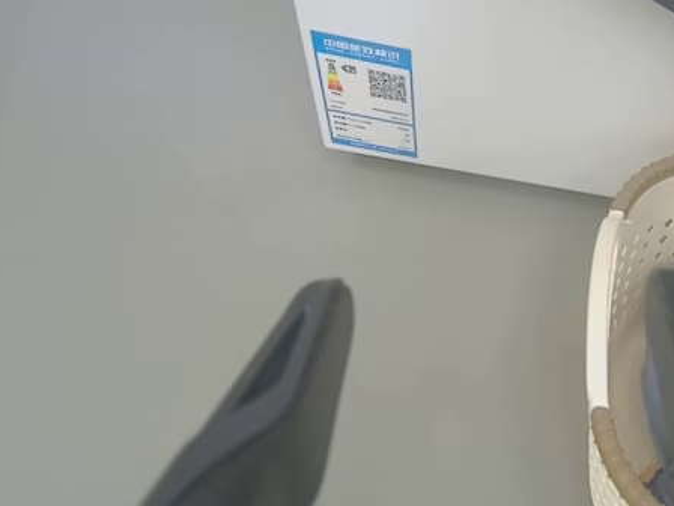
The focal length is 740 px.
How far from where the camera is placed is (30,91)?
0.653 m

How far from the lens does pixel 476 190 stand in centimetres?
55.3

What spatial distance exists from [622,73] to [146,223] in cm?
34.8

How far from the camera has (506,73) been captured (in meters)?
0.435

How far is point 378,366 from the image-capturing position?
0.494 m

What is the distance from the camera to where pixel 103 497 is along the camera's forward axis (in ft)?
1.575

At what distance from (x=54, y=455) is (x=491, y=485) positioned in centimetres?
25.6

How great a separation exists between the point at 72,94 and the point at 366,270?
0.956ft

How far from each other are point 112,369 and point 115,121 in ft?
0.682

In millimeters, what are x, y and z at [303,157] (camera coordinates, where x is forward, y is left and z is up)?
(587, 26, 73)

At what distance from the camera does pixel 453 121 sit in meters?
0.491

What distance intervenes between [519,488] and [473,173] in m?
0.230

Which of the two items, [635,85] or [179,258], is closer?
[635,85]

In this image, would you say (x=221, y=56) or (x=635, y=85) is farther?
(x=221, y=56)

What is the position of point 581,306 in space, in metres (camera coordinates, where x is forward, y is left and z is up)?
(0.495, -0.164, -0.038)

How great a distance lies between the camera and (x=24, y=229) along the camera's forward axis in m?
0.584

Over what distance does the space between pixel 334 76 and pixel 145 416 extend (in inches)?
9.37

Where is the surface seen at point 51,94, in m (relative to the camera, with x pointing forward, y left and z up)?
(0.649, 0.224, 0.129)

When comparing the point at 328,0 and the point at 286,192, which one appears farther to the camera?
the point at 286,192

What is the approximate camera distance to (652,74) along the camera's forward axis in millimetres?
399

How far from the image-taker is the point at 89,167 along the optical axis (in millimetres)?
606
